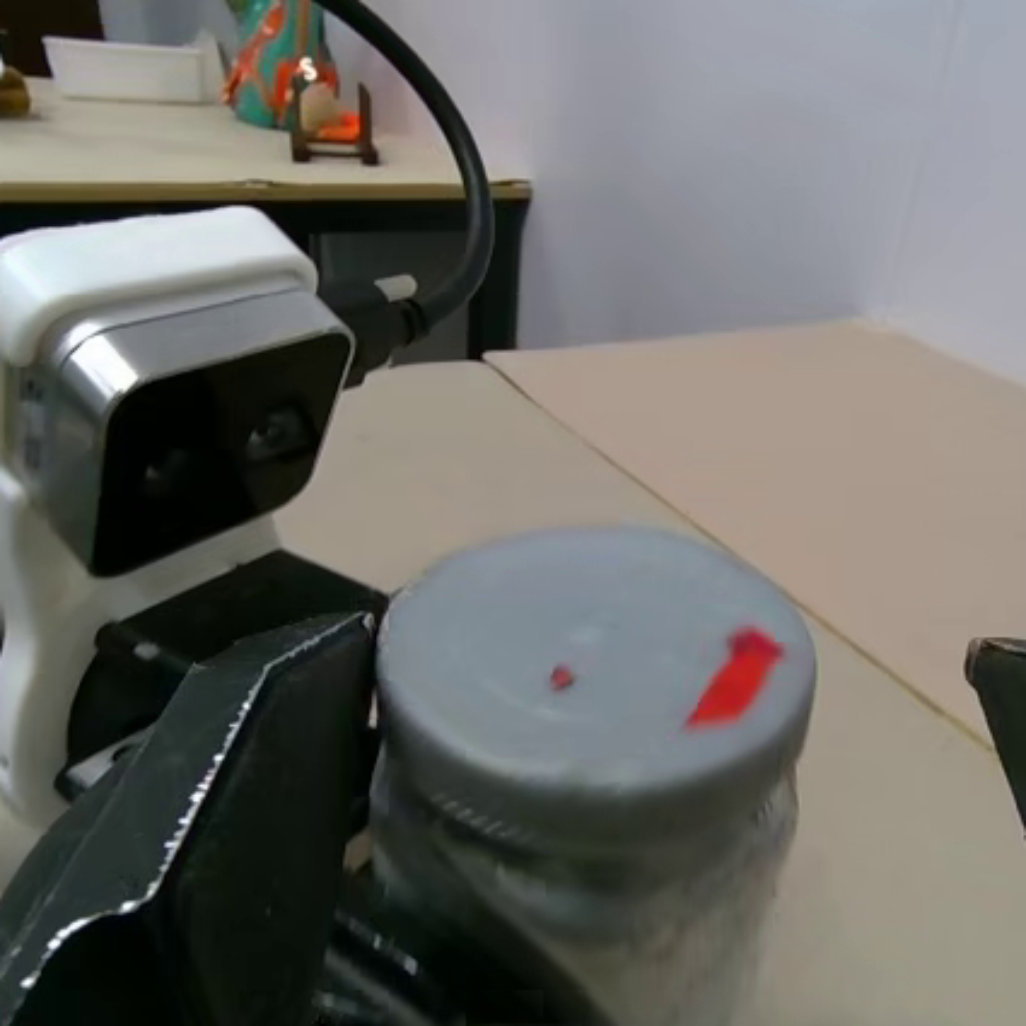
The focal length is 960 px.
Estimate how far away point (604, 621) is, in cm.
10.4
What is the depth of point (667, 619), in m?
0.10
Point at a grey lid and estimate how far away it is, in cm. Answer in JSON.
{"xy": [585, 764], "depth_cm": 8.6}
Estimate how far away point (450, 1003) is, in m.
0.11
